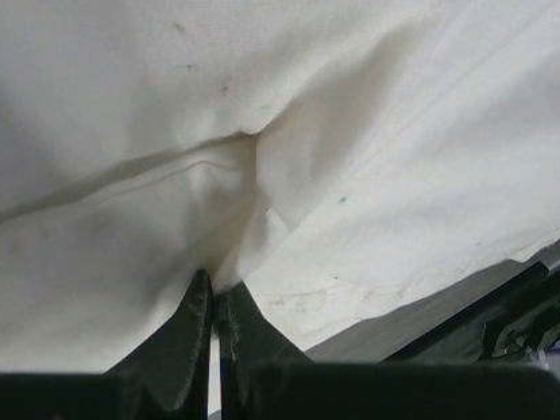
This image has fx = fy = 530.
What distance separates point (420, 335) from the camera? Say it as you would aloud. Eleven inches
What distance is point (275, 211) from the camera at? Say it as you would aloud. Five inches
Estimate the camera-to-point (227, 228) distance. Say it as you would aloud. Five inches
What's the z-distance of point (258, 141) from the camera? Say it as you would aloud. Five inches
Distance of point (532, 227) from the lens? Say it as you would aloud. Ten inches
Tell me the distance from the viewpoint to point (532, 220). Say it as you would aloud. Nine inches
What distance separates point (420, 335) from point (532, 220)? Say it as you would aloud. Three inches
